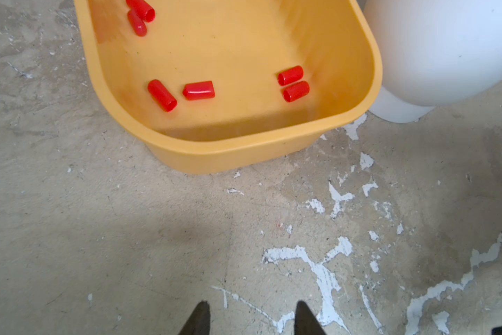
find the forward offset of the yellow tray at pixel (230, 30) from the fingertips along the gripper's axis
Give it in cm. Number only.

18

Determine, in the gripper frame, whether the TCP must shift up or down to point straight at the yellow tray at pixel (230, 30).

up

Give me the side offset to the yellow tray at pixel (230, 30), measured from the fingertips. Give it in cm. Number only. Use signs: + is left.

2

